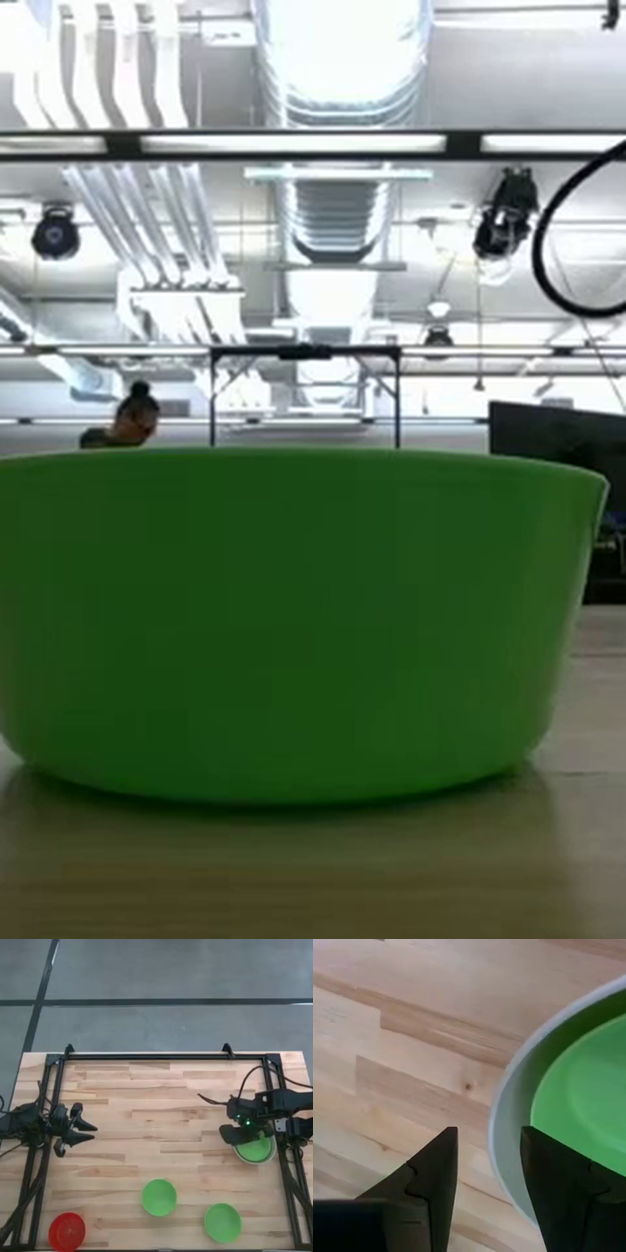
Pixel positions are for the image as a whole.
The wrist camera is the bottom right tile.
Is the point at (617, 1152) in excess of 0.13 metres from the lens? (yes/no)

Yes.

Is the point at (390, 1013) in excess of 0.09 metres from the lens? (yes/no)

Yes.

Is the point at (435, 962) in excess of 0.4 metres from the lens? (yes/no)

No.

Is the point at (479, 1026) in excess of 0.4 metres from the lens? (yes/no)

No.

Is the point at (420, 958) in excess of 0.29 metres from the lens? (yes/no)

No.

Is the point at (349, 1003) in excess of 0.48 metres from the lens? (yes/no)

No.

